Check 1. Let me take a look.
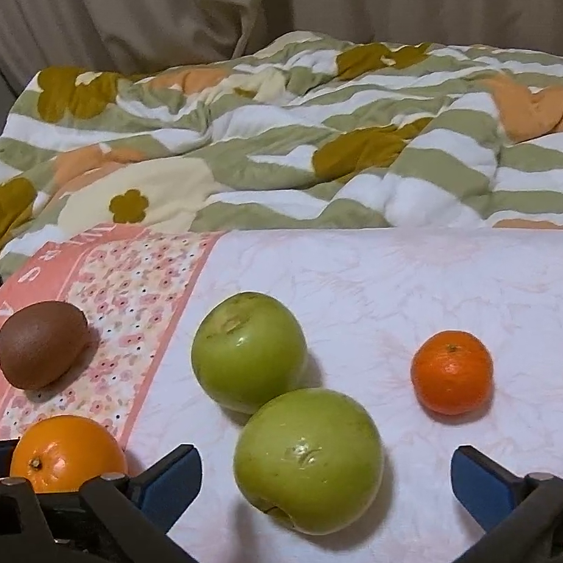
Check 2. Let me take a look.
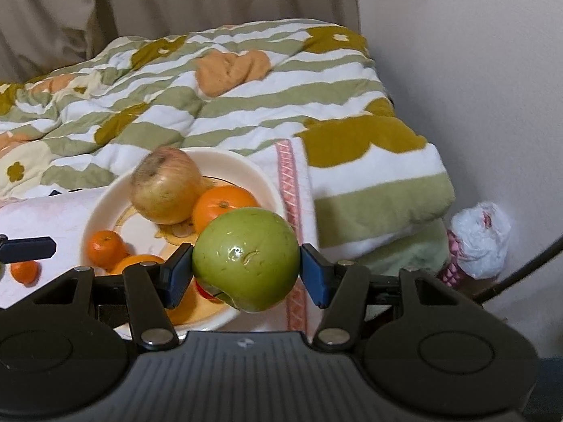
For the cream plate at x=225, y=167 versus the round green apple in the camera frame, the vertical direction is up.
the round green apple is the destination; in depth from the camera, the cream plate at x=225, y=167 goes closer
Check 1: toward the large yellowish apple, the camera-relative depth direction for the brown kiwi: closer
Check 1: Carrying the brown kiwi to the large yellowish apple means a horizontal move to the right in the frame.
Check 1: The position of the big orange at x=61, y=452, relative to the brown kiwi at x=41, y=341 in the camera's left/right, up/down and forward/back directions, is 5.4 centimeters to the right, 4.5 centimeters down and 6.4 centimeters back.
